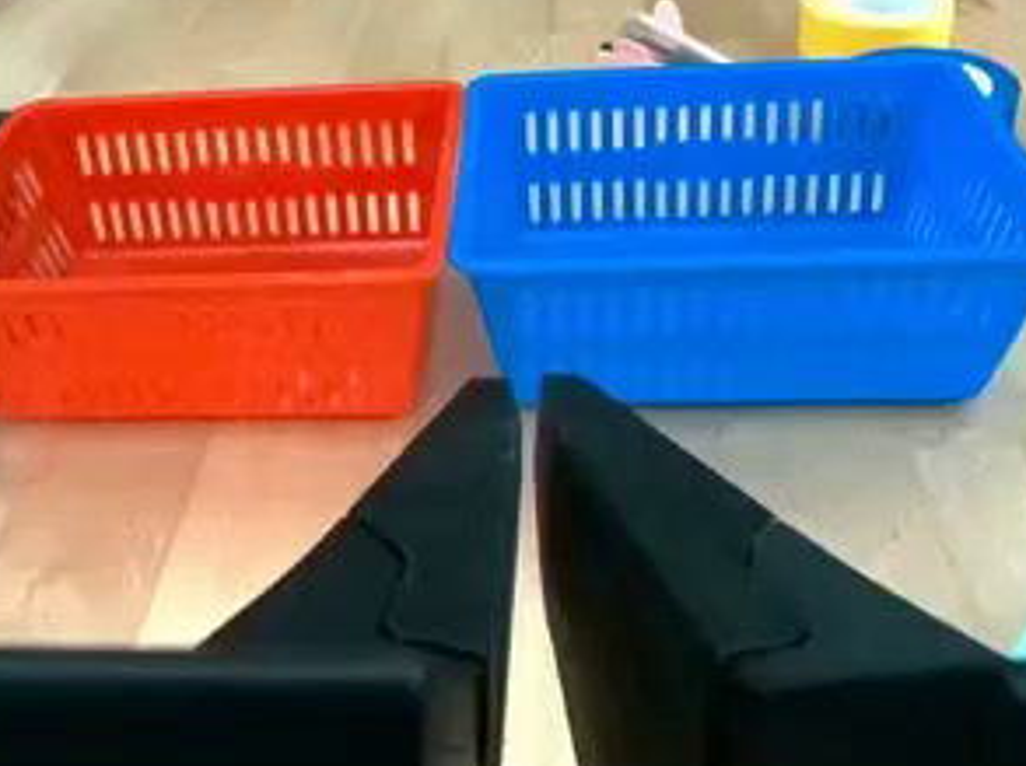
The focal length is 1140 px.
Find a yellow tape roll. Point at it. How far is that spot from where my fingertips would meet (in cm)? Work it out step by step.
Where the fingertips would meet: at (518, 427), depth ≈ 11.0 cm
Yellow tape roll: at (866, 12), depth ≈ 43.7 cm
Ahead = object depth - fingertip depth = 43.7 - 11.0 = 32.7 cm
Right of the fingertips ≈ 16.5 cm
Down from the fingertips ≈ -10.3 cm
Straight-line distance = sqrt(ahead^2 + right^2 + down^2) = sqrt(32.7^2 + 16.5^2 + (-10.3)^2) = 38.0 cm
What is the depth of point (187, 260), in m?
0.399
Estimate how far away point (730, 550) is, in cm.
7.0
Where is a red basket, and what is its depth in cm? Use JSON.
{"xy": [148, 229], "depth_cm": 40.4}
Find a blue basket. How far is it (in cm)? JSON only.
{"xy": [677, 281], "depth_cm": 28.2}
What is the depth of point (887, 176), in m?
0.370
